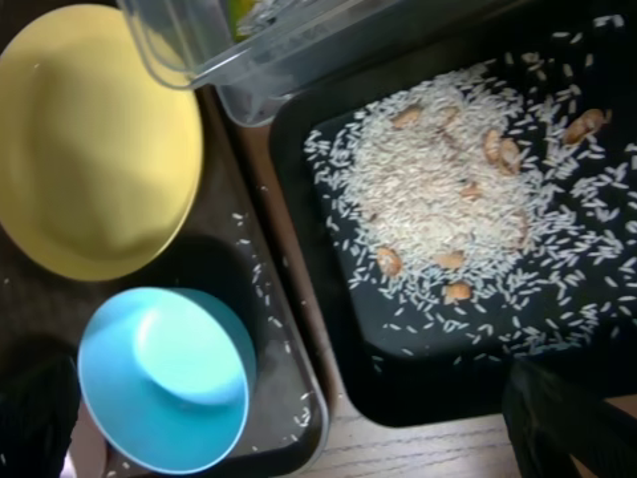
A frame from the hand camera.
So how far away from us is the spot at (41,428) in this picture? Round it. 8 centimeters
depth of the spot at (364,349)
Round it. 27 centimeters
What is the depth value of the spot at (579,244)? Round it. 24 centimeters
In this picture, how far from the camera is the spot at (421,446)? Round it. 28 centimeters
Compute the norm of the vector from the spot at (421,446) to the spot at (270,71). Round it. 24 centimeters
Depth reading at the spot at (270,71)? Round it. 21 centimeters
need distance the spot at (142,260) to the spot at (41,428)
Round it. 22 centimeters
